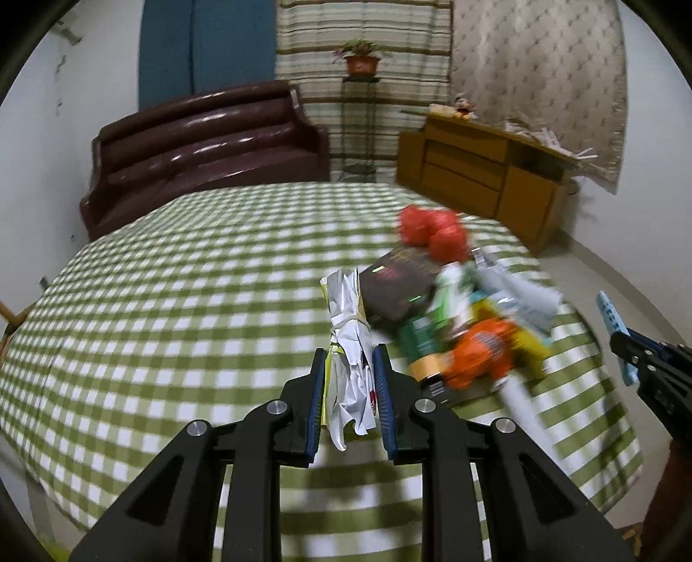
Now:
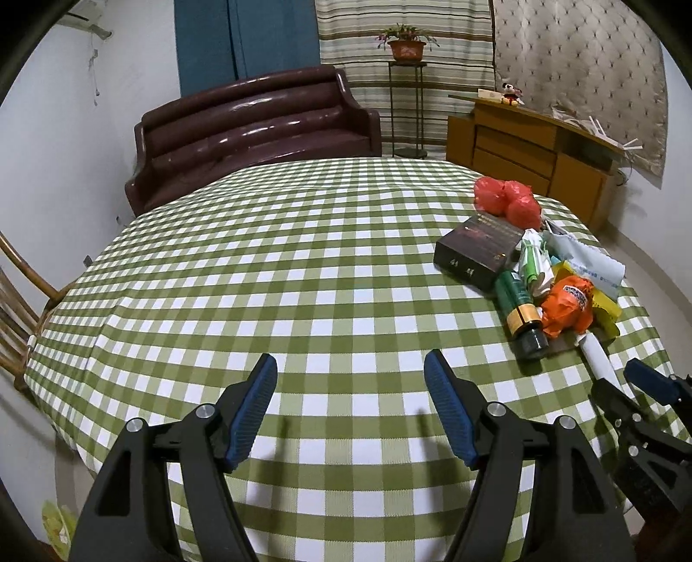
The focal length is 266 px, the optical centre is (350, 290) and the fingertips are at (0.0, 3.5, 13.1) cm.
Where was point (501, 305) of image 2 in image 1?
[408, 353]
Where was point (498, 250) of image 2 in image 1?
[412, 290]
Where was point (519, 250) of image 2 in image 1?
[435, 288]
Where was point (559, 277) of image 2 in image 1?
[477, 318]
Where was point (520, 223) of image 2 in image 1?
[445, 255]
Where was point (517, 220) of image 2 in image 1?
[441, 251]
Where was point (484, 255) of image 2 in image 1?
[393, 298]
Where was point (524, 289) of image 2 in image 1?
[432, 337]
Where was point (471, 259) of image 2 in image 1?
[377, 303]
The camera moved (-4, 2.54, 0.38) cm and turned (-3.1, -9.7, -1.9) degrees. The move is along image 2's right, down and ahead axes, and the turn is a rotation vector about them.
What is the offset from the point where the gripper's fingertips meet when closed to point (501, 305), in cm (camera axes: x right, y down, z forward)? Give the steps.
In image 1: (408, 353)
Lens distortion: too large to triangulate
Depth ≈ 17.0 cm
Right of the camera ≈ 10.9 cm
Down from the camera ≈ 1.1 cm
Offset = (right, down, depth) − fingertips = (10.9, 1.1, 17.0) − (0.0, 3.5, 13.1) = (10.9, -2.4, 3.9) cm
Between the fingers? no
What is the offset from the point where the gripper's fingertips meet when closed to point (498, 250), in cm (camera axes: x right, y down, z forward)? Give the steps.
In image 1: (412, 290)
Lens distortion: too large to triangulate
Depth ≈ 19.1 cm
Right of the camera ≈ 12.1 cm
Down from the camera ≈ -3.2 cm
Offset = (right, down, depth) − fingertips = (12.1, -3.2, 19.1) − (0.0, 3.5, 13.1) = (12.1, -6.7, 6.0) cm
Between the fingers? no
